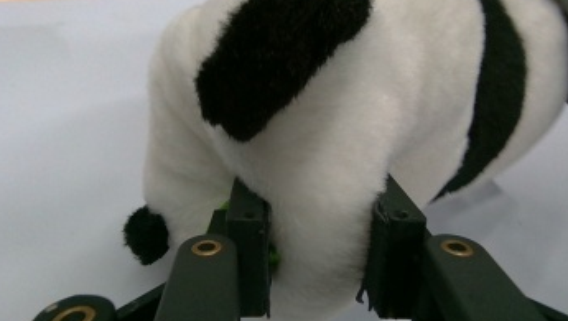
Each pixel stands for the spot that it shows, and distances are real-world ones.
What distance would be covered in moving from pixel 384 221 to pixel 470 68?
0.251 ft

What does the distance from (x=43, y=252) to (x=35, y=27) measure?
0.18m

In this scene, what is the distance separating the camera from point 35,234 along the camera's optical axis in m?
0.16

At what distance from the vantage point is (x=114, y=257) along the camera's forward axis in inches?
6.34

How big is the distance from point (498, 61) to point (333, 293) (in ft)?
0.34

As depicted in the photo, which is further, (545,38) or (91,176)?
(91,176)

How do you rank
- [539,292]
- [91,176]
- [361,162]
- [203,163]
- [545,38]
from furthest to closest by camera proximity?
1. [539,292]
2. [91,176]
3. [545,38]
4. [203,163]
5. [361,162]

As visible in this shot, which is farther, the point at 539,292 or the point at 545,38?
the point at 539,292

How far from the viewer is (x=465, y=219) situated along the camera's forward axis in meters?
0.25

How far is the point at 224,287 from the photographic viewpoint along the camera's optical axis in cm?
6.1

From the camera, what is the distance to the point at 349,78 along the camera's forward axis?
102mm

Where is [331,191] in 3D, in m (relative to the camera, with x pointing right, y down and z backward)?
(0.011, 0.007, -0.083)

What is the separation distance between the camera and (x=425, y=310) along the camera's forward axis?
2.90 inches

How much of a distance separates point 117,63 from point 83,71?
2.4 centimetres

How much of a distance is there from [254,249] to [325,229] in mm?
18

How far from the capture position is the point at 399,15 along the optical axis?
0.11 metres

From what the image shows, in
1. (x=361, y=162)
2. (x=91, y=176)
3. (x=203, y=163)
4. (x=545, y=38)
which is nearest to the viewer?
(x=361, y=162)

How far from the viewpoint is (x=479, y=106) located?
0.13m

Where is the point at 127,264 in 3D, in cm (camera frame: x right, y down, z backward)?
(-7.2, 4.8, -16.1)

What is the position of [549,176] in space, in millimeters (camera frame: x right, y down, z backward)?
(232, 15, -314)

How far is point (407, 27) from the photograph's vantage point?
110mm

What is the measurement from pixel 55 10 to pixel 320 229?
29.1 cm

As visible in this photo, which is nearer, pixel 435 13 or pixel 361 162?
pixel 361 162
